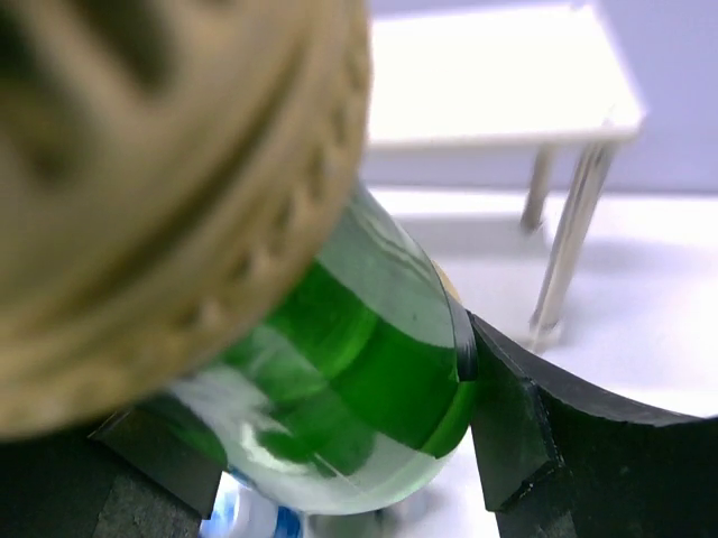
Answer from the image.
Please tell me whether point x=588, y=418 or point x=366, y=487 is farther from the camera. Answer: point x=366, y=487
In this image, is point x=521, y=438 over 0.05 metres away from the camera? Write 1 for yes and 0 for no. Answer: 1
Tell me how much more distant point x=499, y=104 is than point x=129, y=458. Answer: 0.242 metres
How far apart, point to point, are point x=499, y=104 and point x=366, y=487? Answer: 0.287 metres
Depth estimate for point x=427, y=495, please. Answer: 0.479 metres
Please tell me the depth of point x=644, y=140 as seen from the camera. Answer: 0.643 metres
